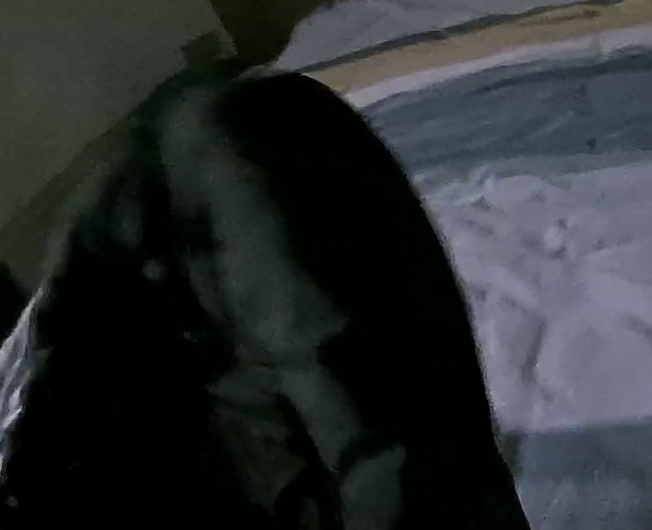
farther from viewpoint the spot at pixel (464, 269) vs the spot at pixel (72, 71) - The spot at pixel (72, 71)
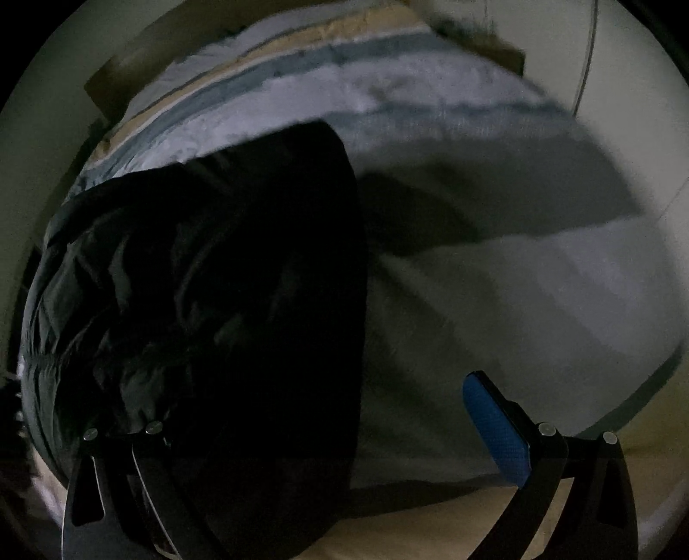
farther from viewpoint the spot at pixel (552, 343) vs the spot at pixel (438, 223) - The spot at pixel (438, 223)
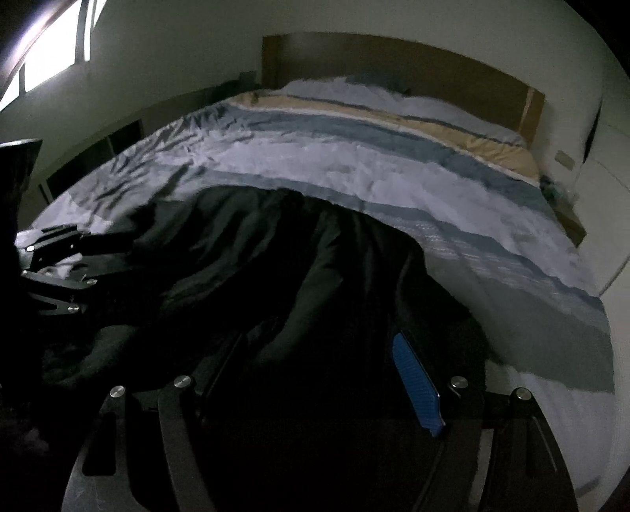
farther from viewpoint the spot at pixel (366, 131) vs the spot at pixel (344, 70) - The spot at pixel (344, 70)
